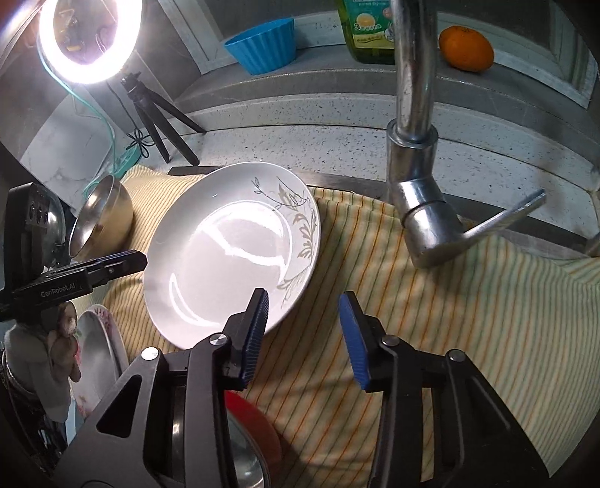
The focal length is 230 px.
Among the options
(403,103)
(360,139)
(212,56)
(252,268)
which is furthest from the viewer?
(212,56)

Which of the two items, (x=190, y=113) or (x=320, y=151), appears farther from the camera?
(x=190, y=113)

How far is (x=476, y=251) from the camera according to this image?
13.7 cm

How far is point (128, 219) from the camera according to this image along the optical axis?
262 mm

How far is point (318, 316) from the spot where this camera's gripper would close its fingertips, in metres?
0.036

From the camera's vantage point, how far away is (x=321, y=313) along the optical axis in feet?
0.518

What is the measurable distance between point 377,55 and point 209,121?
316mm

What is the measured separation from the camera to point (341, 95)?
0.254 metres

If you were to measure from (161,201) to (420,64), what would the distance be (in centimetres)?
33.7

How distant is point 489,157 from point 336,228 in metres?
0.230

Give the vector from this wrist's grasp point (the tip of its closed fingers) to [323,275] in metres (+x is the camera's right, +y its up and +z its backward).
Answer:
(0.015, 0.008, -0.042)

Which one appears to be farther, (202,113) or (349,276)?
(202,113)

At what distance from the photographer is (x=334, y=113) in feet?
0.914

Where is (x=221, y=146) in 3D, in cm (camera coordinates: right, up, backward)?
(-13.8, 15.5, -35.9)

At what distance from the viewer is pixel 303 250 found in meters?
0.174

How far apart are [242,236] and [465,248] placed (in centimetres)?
18.4

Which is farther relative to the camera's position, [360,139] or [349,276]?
[360,139]

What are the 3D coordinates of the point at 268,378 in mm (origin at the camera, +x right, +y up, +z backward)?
(-24, -103, -146)

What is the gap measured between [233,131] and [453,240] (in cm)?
38.3

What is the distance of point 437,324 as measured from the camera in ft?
0.425

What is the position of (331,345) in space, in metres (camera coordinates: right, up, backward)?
(0.021, -0.075, -0.146)

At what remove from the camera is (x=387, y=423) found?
4.2cm

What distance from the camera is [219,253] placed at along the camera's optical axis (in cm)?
21.0

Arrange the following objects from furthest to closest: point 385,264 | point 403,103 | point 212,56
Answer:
point 212,56 → point 385,264 → point 403,103

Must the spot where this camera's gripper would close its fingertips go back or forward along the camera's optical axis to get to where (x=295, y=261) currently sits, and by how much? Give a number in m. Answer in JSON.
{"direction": "forward", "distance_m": 0.047}

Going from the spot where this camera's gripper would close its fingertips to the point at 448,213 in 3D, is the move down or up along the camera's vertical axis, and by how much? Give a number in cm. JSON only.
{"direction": "up", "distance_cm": 5.1}
